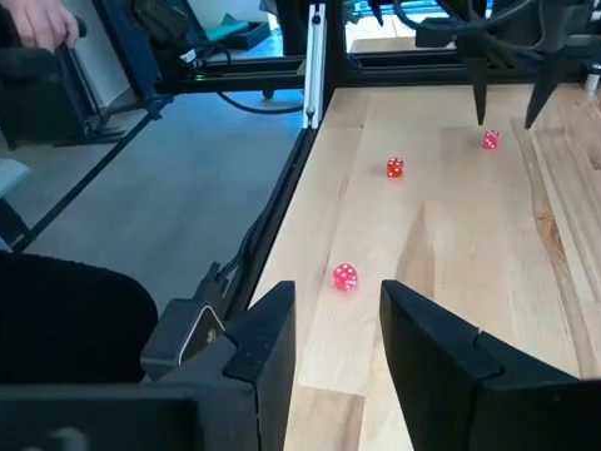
Input: Pixel (463,271) is how far from the camera, in m?
Output: 0.301 m.
Input: Estimate the camera's range to pixel (317,311). [m]
Output: 0.295 m.
Input: Find how much deeper pixel (10,122) is than pixel (549,57) in this image. [m]
Output: 2.027 m.
Input: Give me the range from the camera to pixel (580,345). [m]
Output: 0.246 m.
Input: what is distance between pixel (549,57) and pixel (580,345)
[m]
Output: 0.247 m.
Input: Estimate the camera's range to pixel (503,338). [m]
Output: 0.257 m.
Input: Depth reading at pixel (125,163), in m?
Output: 2.125 m.
